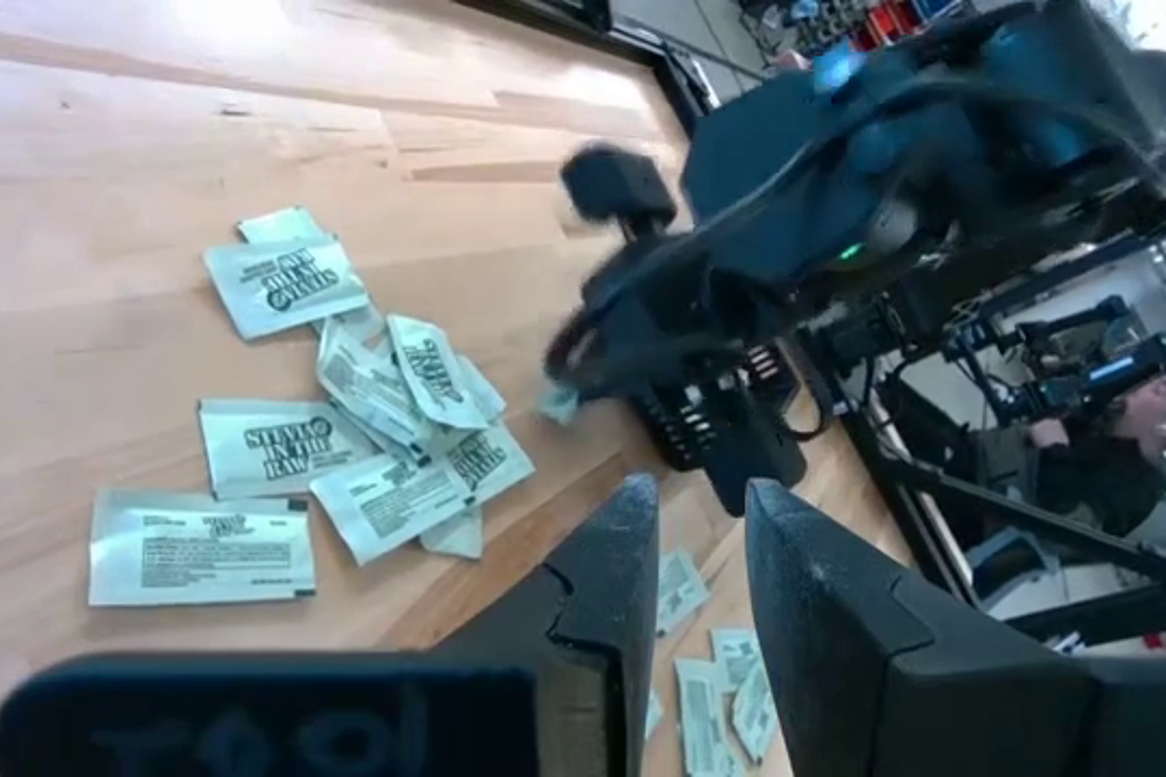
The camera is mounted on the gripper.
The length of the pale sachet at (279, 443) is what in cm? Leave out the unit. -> 6.0
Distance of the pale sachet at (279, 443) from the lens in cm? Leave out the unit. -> 25.0
